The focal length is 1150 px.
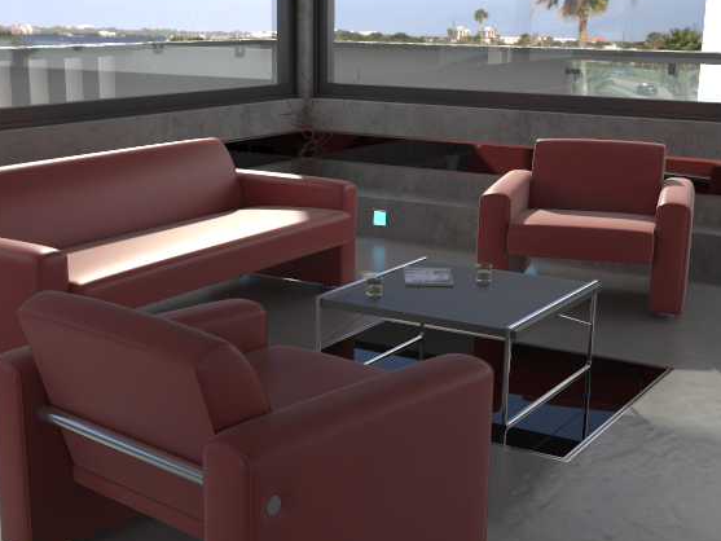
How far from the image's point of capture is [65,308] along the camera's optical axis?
319 centimetres

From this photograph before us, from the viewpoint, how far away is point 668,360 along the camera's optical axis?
18.8ft

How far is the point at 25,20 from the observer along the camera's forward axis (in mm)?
6896

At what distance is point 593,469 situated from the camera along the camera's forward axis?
4.35 m

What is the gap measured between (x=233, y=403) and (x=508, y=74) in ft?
19.9

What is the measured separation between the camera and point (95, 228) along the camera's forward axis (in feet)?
20.1

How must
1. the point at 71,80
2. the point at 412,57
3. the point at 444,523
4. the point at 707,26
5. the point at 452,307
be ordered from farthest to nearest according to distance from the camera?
1. the point at 412,57
2. the point at 707,26
3. the point at 71,80
4. the point at 452,307
5. the point at 444,523

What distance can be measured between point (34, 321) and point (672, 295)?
163 inches

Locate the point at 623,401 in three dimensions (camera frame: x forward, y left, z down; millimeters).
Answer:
(5120, -1173, 588)

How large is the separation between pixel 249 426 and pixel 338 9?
22.3ft

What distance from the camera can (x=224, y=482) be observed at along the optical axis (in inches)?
109

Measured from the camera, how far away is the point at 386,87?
903 cm

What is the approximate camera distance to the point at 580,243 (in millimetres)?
6422

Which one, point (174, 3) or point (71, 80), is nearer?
point (71, 80)

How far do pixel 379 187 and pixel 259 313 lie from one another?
5081 millimetres

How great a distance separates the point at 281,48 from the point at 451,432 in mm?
6322

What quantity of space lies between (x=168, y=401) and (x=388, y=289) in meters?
2.48

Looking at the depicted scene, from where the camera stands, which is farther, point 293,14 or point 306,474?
point 293,14

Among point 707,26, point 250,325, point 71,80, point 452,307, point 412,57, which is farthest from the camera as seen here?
point 412,57

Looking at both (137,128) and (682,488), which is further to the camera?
(137,128)

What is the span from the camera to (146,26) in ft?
25.6

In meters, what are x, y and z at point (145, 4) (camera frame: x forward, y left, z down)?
(7.77, 1.44, -1.78)

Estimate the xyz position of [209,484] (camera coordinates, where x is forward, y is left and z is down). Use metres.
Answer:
(2.82, 0.38, 0.53)
